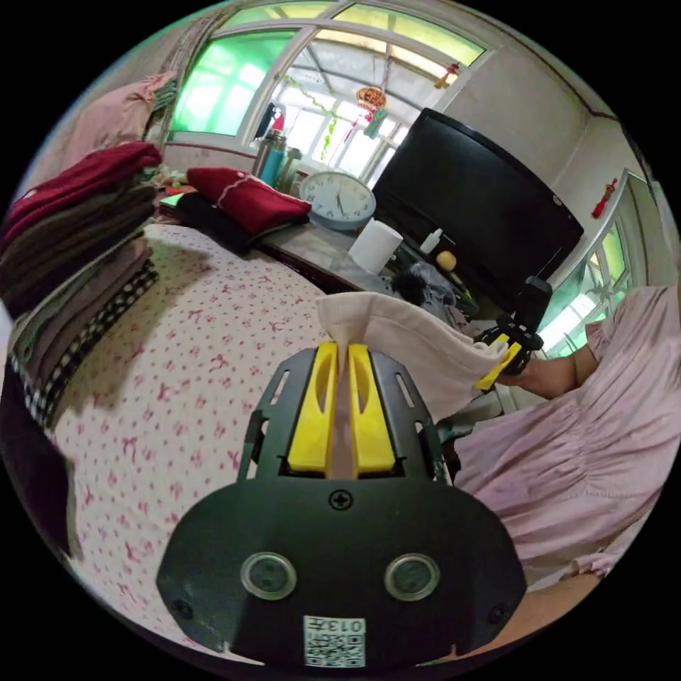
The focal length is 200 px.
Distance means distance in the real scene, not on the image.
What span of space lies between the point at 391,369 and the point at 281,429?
62 millimetres

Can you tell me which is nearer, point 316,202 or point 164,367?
point 164,367

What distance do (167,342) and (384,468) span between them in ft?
1.349

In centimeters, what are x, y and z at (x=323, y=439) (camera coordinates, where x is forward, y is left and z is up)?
(6.9, 0.8, -3.4)

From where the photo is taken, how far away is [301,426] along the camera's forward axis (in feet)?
0.242

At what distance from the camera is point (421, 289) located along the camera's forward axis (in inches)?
22.92

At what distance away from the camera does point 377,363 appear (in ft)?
0.356

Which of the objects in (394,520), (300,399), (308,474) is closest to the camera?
(394,520)

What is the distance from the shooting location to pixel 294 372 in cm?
9.9

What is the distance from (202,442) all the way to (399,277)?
643mm

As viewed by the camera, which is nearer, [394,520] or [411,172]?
[394,520]

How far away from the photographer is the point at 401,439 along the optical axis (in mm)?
69

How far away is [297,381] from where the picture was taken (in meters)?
0.093

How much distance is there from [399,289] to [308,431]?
1.921 feet

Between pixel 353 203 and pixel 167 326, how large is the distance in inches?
32.64

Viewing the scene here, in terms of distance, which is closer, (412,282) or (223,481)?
(223,481)

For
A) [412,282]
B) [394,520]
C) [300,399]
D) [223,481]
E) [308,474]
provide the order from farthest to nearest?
[412,282], [223,481], [300,399], [308,474], [394,520]

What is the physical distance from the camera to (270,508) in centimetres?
4.2

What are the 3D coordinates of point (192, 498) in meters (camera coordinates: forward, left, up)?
(0.178, 0.210, -0.209)

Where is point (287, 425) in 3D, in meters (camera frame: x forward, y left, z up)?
(0.073, 0.022, -0.031)

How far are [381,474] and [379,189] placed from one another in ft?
3.293

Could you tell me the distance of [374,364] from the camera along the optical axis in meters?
0.107

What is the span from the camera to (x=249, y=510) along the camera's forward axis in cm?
4.1
